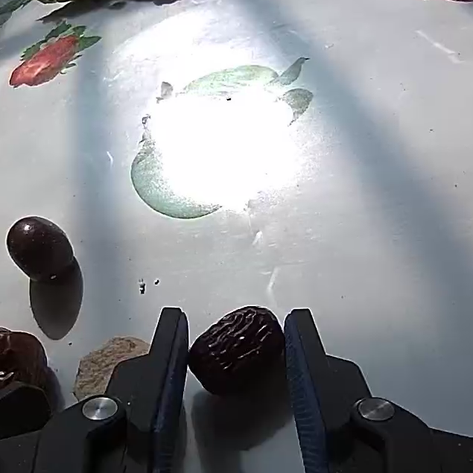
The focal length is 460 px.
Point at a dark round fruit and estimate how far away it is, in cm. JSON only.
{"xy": [39, 249], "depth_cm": 15.6}
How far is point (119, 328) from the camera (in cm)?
14.7
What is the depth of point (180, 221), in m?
0.169
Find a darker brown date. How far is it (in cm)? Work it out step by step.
Location: (236, 351)
Endpoints: (198, 381), (277, 320)
Apparent size = √((277 - 198)² + (381 - 320)²) = 100 px
Actual size ≈ 2.7 cm
Depth = focal length × actual size / apparent size = 460 × 2.7 / 100 = 12.4 cm
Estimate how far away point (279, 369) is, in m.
0.124
